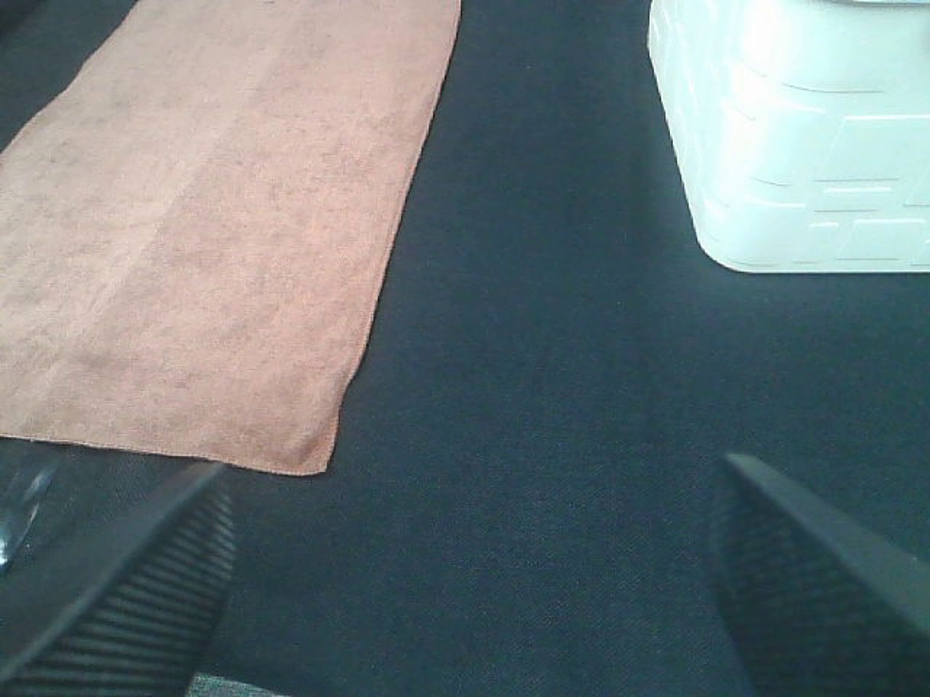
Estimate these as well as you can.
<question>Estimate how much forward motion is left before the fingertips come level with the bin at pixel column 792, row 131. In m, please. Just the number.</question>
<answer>0.247</answer>
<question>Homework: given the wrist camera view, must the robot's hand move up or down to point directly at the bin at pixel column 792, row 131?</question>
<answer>up</answer>
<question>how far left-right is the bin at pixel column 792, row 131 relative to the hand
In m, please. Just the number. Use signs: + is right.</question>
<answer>0.158</answer>
